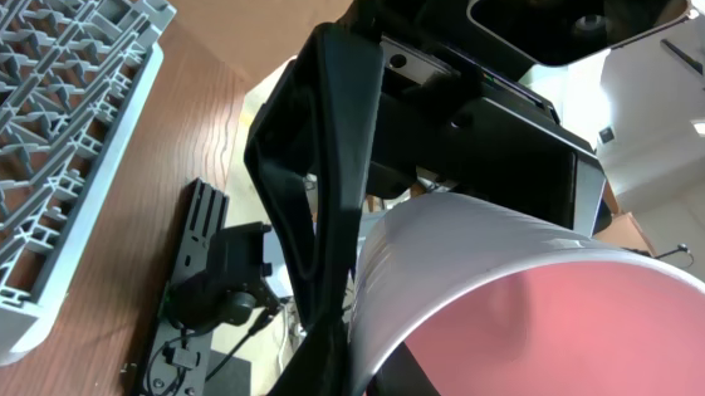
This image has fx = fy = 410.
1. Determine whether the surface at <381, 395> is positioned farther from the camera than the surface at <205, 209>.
No.
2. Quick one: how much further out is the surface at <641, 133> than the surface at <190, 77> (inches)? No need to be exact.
~146 inches.
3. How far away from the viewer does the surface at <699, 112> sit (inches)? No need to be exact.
~168 inches.
